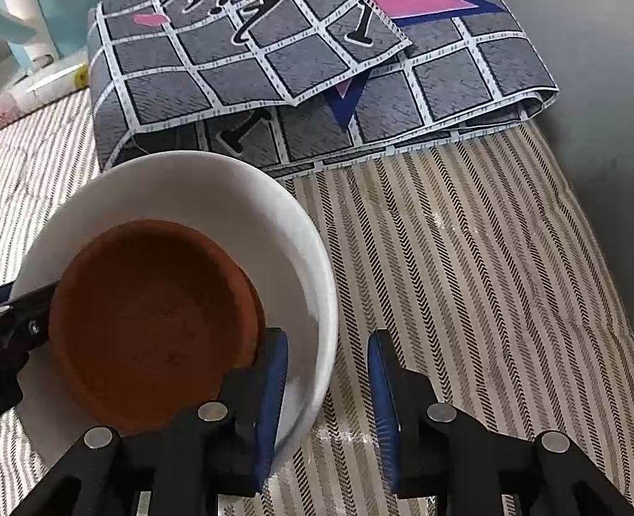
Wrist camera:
The depth at the spot at x=308, y=295 is 11.5 centimeters.
From the viewpoint of this photo, the spot at x=409, y=511 is 12.2 centimeters away.
Measured from the camera, the spot at x=614, y=356 is 13.7 centimeters away.
The estimated depth of the spot at x=7, y=261 from the camera is 18.5 centimeters.
Relative to the camera, the spot at x=119, y=241 sits at a depth of 11.6 centimeters.
The distance from the camera to the spot at x=150, y=117 is 14.2 centimeters.
Straight-line distance, the spot at x=409, y=511 to the spot at x=119, y=241: 14.6 centimeters.
